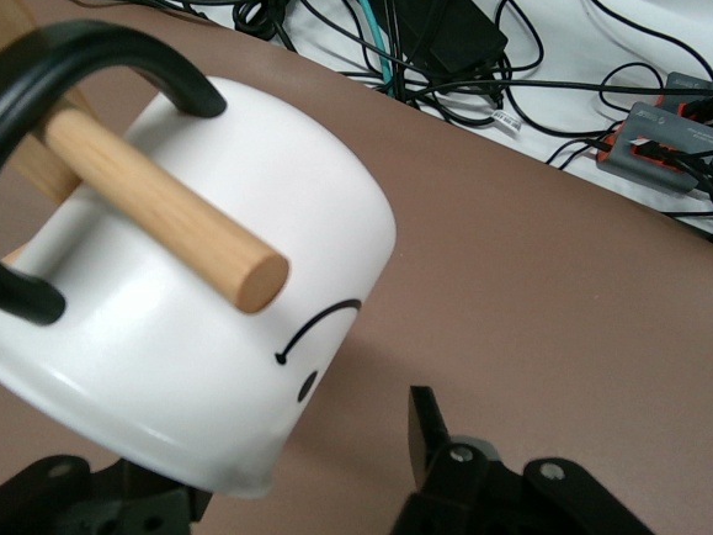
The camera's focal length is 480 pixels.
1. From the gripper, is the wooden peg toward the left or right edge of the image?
left
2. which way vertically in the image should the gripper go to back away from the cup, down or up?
down
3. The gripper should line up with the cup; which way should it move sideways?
left
